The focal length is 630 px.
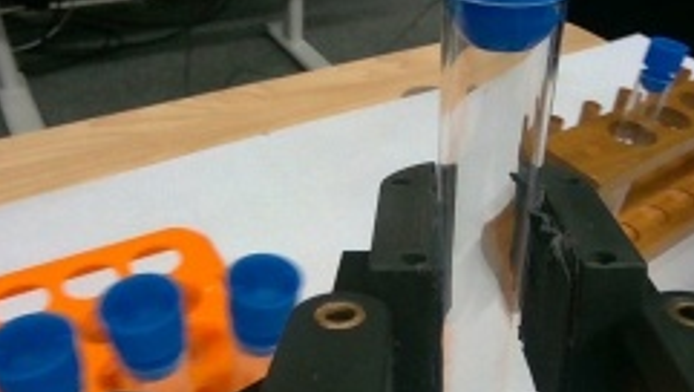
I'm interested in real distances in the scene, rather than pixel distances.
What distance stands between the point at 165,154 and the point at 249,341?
29.8 centimetres

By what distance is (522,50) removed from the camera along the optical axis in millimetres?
59

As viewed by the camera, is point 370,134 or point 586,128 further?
point 370,134

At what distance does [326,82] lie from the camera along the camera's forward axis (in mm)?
510

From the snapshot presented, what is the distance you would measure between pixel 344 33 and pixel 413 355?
2.056 m

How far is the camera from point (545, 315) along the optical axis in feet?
0.262

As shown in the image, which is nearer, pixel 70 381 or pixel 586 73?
pixel 70 381

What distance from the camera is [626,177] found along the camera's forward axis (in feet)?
0.799

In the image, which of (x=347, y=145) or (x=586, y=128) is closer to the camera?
(x=586, y=128)

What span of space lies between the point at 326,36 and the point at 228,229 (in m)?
1.785

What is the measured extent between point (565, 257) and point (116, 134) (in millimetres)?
402

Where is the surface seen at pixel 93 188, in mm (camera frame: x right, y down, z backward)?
(-134, -4, -352)

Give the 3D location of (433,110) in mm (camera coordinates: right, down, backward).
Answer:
(62, -60, -442)

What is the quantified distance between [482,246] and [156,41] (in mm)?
1992

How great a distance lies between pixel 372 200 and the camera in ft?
1.171

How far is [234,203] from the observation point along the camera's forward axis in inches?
13.77

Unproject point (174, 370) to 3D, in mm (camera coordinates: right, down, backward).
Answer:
(-37, 38, -140)

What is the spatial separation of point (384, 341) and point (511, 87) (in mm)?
29

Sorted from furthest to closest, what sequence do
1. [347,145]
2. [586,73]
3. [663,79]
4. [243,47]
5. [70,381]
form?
1. [243,47]
2. [586,73]
3. [347,145]
4. [663,79]
5. [70,381]

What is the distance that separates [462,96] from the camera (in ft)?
0.212

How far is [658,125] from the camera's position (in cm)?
27.1

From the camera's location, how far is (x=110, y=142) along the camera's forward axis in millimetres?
424

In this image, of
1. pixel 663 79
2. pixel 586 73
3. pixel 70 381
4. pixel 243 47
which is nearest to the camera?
pixel 70 381
